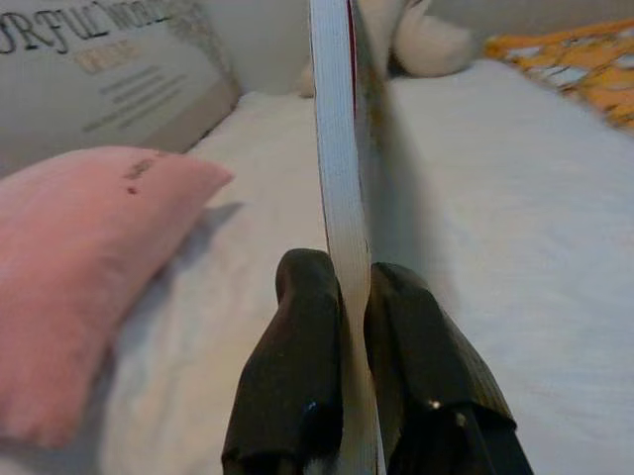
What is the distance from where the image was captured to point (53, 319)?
12.13 inches

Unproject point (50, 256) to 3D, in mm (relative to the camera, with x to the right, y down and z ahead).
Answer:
(-224, 17, 331)

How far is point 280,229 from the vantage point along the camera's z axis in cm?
52.2

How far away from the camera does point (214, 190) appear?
0.540 meters

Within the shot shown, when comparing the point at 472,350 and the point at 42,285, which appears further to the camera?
the point at 42,285

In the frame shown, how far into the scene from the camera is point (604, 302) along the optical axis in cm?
33.0

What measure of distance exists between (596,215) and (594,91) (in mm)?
409

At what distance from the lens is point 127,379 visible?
347mm

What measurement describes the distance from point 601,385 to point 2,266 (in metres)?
0.448

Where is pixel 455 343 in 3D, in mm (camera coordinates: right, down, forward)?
(22, 18, 67)

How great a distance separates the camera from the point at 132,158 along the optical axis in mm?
461

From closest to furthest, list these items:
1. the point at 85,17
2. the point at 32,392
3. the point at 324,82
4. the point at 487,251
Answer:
the point at 324,82 → the point at 32,392 → the point at 487,251 → the point at 85,17

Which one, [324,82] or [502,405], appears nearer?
[502,405]

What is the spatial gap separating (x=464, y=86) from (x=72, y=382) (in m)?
0.912

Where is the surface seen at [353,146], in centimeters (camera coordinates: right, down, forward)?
(0.7, -1.9, 8.8)

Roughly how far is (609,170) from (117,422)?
23.36 inches

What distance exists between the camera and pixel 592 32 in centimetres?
104.4

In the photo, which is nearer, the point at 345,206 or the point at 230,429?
the point at 230,429

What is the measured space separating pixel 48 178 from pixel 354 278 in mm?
439

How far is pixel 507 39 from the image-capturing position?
1089 millimetres

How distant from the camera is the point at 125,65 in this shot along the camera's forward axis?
0.762 metres

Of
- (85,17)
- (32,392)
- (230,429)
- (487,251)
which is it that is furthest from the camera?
(85,17)

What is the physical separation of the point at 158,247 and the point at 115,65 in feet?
1.631
